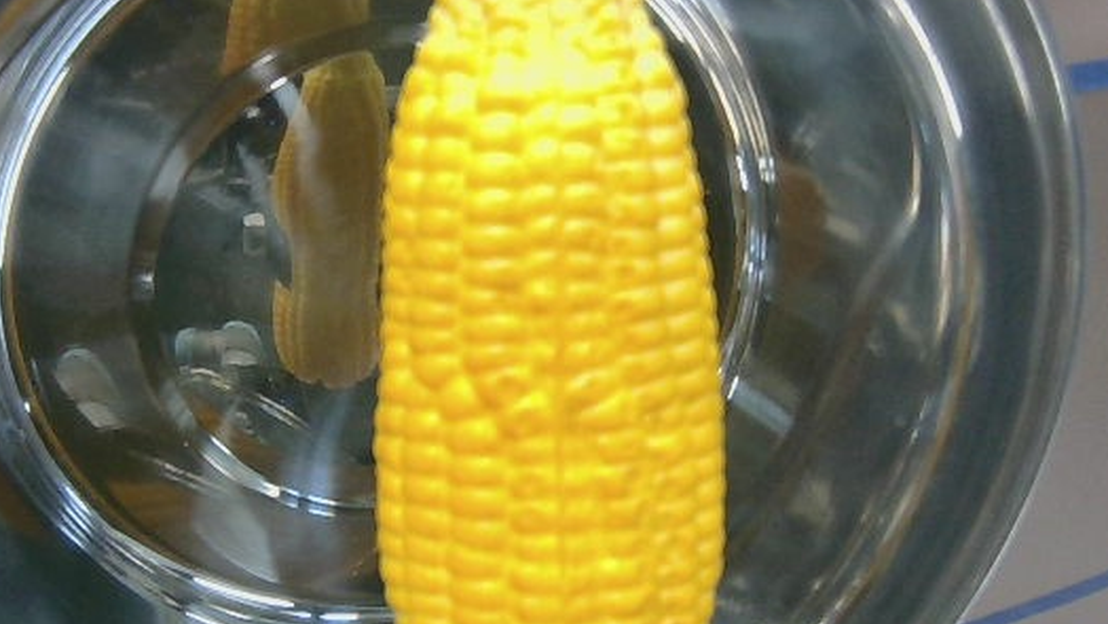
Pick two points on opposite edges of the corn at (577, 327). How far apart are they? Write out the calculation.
True span ≈ 4.2 cm
Edge pixels: (381, 327), (717, 327)
Span in the image = 717 − 381 = 336 px
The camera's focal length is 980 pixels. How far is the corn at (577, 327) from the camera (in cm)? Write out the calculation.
Distance from the camera = focal length × true span ÷ span in the image = 980 × 4.2 ÷ 336 = 12.2 cm
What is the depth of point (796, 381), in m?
0.25
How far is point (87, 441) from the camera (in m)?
0.24
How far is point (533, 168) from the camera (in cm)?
10.9
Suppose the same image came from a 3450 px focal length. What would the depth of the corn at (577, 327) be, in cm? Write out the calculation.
Distance from the camera = focal length × true span ÷ span in the image = 3450 × 4.2 ÷ 336 = 43.1 cm
